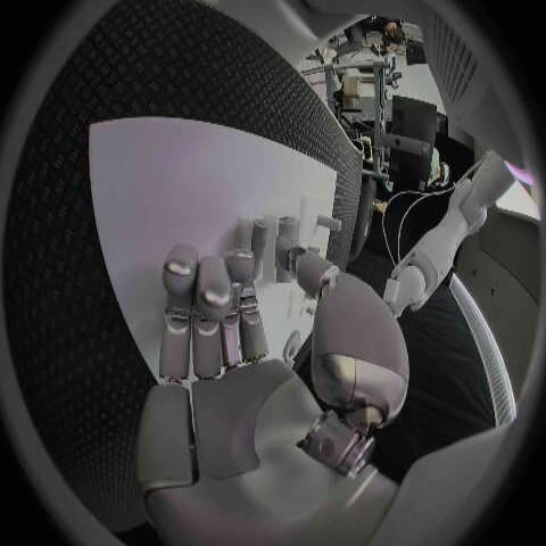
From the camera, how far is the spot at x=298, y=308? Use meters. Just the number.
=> 0.315
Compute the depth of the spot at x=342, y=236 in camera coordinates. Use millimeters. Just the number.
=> 476
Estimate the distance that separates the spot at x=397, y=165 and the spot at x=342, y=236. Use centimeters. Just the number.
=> 86.5
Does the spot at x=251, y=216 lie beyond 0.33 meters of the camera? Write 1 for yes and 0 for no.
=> 0
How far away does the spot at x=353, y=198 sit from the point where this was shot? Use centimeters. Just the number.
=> 49.3
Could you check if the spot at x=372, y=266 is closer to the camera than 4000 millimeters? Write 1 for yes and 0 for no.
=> 1
